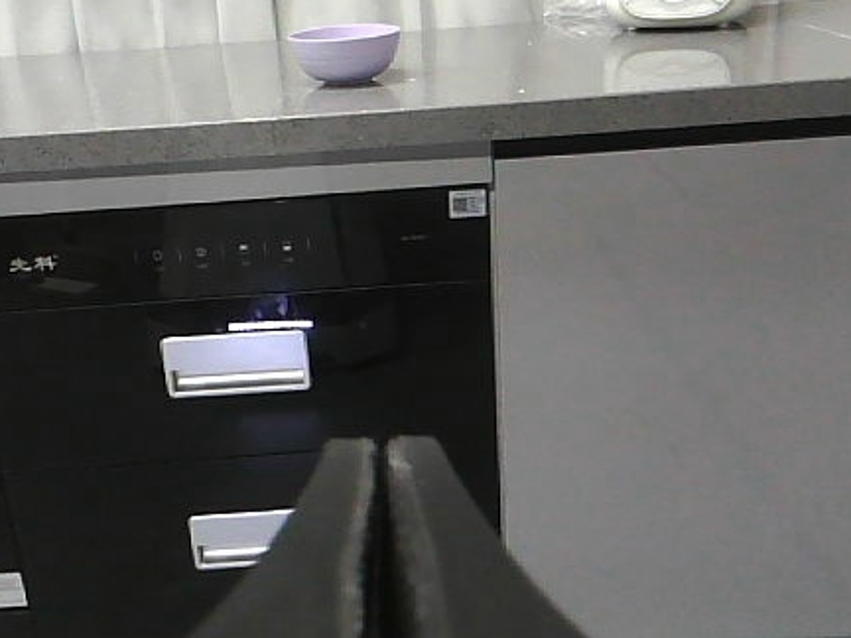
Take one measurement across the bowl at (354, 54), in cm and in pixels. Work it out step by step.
Physical size ≈ 11.5 cm
Edge pixels: (294, 54), (394, 54)
Size in pixels = 394 - 294 = 100 px
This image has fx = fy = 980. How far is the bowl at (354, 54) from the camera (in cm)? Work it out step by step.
Distance = focal length · physical size / size in pixels = 980 · 11.5 / 100 = 112.7 cm
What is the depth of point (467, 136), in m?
1.009
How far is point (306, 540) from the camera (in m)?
0.082
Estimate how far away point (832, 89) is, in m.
0.985
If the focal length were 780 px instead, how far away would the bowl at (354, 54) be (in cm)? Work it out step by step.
Distance = focal length · physical size / size in pixels = 780 · 11.5 / 100 = 89.7 cm
